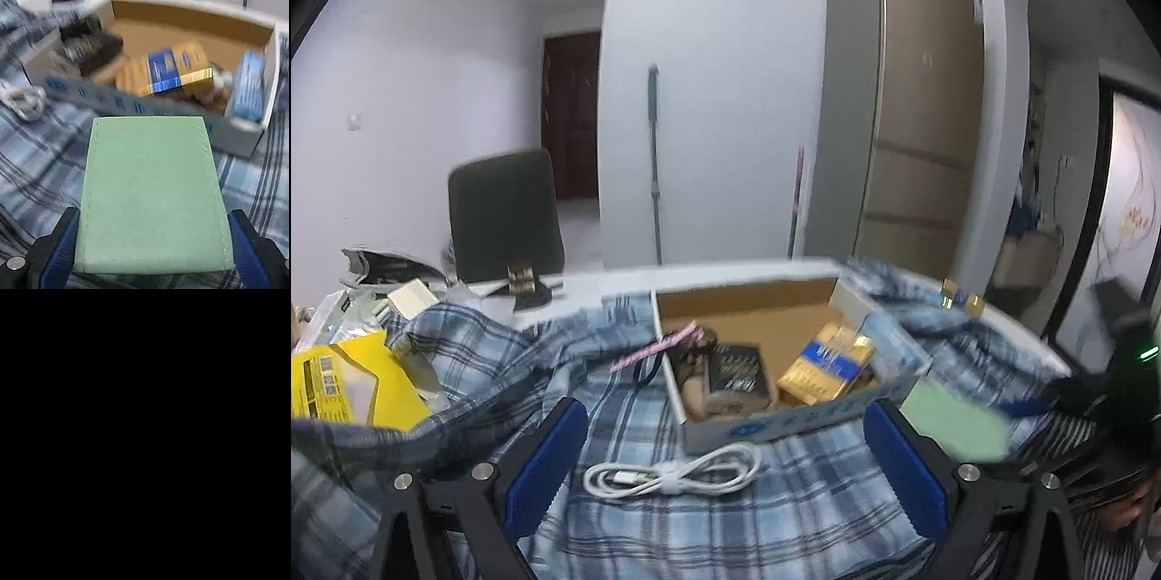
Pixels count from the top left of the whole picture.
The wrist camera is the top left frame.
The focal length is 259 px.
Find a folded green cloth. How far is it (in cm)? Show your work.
Location: (152, 193)
Edges: (81, 195), (221, 195)
Span in the image = 221 - 81 = 140 px
True span ≈ 6.8 cm
Distance = focal length × true span / span in the image = 259 × 6.8 / 140 = 12.6 cm
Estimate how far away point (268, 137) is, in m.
0.215
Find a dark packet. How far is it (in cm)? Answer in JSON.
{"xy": [93, 50], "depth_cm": 23.8}
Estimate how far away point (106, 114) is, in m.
0.237
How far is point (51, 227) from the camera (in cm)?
16.7
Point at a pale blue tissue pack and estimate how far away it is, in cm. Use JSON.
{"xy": [249, 87], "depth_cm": 18.6}
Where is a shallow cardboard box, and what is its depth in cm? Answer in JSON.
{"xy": [273, 75], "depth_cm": 21.1}
